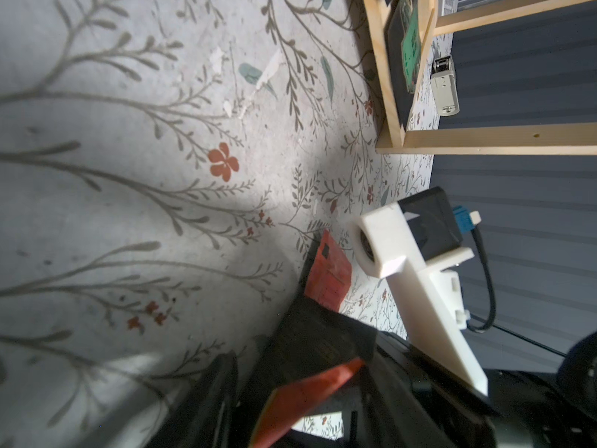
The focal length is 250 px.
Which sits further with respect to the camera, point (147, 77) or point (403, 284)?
point (403, 284)

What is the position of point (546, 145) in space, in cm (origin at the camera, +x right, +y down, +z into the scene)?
(17.3, -5.1, 17.7)

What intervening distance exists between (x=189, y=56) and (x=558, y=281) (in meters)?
0.686

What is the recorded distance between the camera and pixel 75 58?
60 millimetres

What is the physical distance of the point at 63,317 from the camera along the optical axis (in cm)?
6.5

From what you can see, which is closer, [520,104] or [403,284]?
[403,284]

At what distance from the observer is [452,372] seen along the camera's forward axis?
0.397ft

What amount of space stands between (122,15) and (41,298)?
7.2 cm

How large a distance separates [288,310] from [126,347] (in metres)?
0.090

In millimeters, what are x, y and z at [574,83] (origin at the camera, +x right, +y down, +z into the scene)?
(532, -253, 489)

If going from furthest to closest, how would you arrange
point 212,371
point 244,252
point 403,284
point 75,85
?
1. point 403,284
2. point 244,252
3. point 212,371
4. point 75,85

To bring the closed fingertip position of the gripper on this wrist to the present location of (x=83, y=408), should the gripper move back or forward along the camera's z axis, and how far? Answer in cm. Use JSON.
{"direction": "back", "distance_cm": 2.4}

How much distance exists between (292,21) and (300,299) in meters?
0.142

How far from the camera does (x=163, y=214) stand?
0.272ft

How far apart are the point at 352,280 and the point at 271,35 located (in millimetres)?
190

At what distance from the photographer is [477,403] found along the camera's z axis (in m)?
0.102

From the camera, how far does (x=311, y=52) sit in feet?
0.453

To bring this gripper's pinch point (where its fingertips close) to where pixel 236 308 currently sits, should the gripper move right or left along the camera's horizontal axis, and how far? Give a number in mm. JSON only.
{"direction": "left", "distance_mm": 28}

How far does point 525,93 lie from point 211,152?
0.703m

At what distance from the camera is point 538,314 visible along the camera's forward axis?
1.631ft

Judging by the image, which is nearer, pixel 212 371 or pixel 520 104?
pixel 212 371

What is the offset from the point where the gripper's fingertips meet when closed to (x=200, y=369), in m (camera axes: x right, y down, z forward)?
(-0.040, 0.006, 0.009)

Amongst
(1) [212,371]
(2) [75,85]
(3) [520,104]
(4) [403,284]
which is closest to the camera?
(2) [75,85]

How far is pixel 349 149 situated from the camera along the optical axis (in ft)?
0.642

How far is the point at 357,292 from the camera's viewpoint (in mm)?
256

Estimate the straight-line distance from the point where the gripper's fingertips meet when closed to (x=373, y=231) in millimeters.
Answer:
67

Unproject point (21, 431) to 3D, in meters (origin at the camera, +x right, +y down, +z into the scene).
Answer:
(-0.069, 0.048, 0.061)
